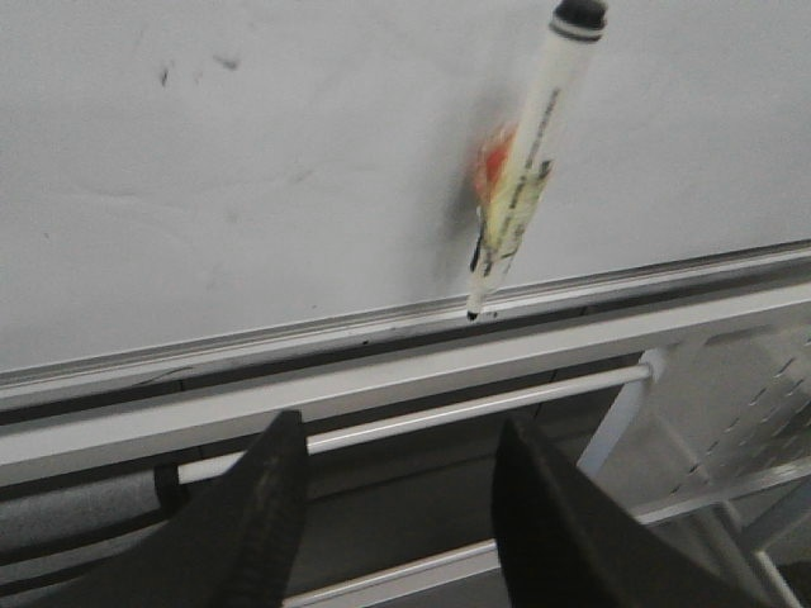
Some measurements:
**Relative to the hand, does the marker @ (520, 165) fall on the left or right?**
right

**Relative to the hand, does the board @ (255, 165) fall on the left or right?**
left

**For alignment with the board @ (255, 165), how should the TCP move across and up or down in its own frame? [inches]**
left 1.9 in and up 1.4 in

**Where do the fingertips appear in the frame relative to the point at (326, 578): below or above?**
above

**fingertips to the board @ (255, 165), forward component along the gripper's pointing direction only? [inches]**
4.3 in

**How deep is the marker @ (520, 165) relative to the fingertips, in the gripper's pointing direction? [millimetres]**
109 mm

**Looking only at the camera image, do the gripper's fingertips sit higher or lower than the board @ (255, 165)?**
lower

